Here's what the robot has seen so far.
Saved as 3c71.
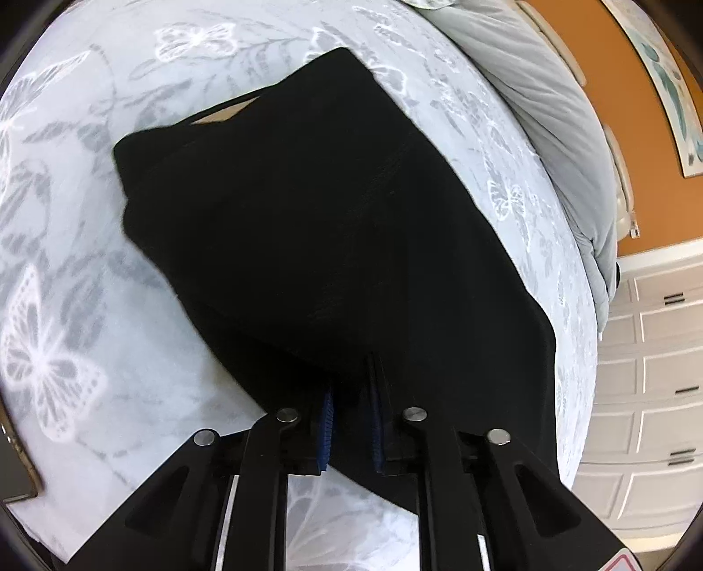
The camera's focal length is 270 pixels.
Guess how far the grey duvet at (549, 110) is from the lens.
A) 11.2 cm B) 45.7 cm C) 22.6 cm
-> B
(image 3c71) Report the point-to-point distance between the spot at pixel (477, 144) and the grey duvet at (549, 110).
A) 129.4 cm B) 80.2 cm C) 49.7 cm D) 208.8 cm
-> C
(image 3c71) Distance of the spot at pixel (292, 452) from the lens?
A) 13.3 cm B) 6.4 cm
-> B
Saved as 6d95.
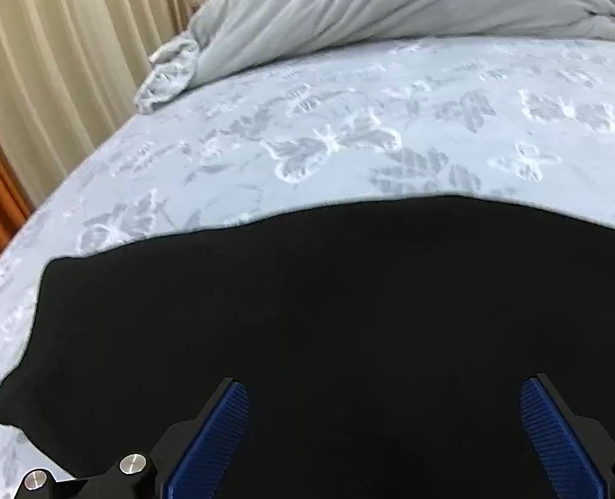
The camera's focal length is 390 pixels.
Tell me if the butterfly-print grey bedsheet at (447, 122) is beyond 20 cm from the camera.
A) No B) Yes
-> B
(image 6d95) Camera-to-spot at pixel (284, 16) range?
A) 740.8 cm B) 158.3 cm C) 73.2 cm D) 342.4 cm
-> C
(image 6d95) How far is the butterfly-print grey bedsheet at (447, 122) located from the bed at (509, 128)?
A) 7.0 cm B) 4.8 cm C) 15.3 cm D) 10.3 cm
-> A
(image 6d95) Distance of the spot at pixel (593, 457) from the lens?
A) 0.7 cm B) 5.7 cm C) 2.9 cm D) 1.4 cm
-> B
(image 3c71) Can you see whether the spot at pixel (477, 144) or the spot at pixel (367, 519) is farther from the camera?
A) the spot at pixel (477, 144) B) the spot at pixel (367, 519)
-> A
